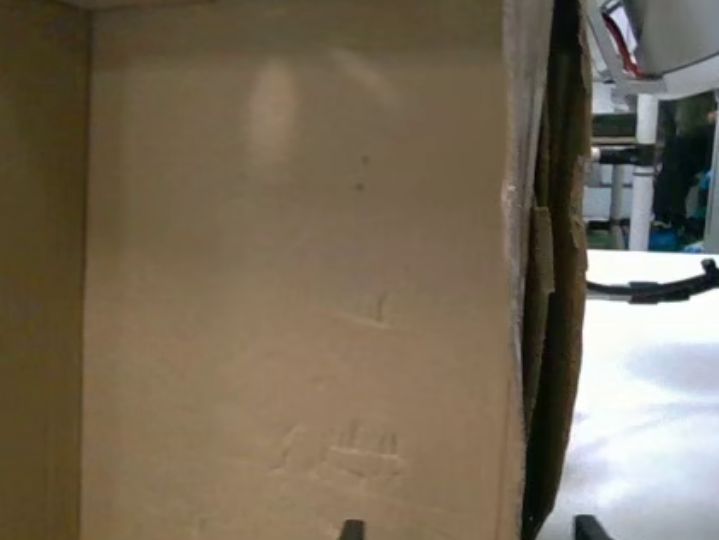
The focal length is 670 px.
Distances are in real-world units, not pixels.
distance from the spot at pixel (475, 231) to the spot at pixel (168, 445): 138 mm
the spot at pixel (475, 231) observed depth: 187 mm
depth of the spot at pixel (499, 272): 184 mm
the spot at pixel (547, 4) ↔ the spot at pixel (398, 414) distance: 121 mm
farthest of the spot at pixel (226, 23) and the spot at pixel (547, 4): the spot at pixel (226, 23)
